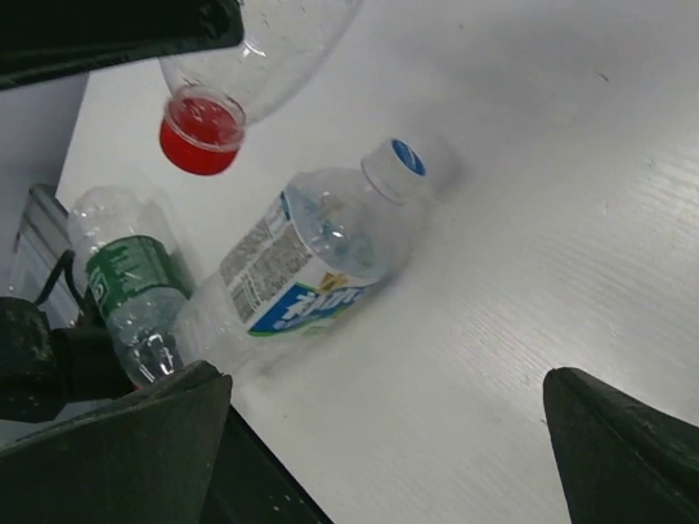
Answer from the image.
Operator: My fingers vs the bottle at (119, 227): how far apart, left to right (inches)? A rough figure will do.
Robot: 9 inches left
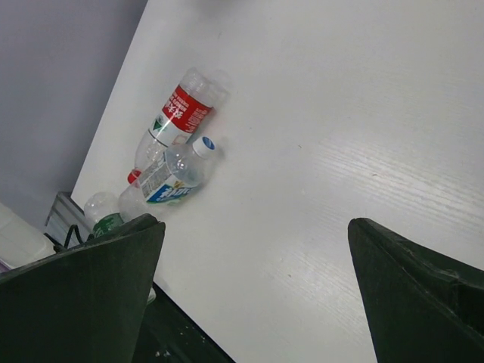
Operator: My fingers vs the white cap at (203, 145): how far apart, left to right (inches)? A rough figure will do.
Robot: 3 inches left
